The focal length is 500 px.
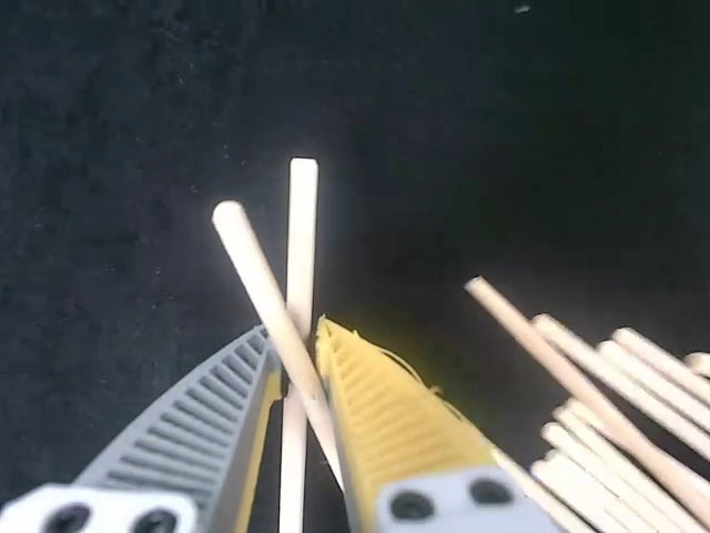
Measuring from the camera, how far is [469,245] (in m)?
0.137

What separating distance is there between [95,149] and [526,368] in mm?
131

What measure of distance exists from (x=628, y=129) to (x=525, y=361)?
6.8 centimetres

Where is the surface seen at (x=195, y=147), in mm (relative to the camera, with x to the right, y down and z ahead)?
(-37, -28, 129)

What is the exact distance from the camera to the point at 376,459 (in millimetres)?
88

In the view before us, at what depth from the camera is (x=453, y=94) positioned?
0.420 ft

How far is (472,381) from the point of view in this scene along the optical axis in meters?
0.146

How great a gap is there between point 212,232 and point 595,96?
0.105 m

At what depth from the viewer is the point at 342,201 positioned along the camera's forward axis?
0.437ft

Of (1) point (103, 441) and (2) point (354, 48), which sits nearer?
(2) point (354, 48)

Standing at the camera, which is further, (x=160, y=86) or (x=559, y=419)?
(x=559, y=419)

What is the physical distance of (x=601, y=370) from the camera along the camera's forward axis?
145mm

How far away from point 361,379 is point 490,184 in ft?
0.204

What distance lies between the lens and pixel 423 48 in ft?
0.412

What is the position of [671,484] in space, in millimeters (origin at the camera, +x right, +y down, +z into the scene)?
(100, 69, 153)

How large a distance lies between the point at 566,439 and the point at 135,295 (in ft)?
0.428

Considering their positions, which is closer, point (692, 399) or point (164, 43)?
point (164, 43)

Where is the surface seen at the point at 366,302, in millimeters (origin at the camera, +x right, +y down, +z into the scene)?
(7, 12, 140)

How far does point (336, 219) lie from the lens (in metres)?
0.134

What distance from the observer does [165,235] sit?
0.439ft
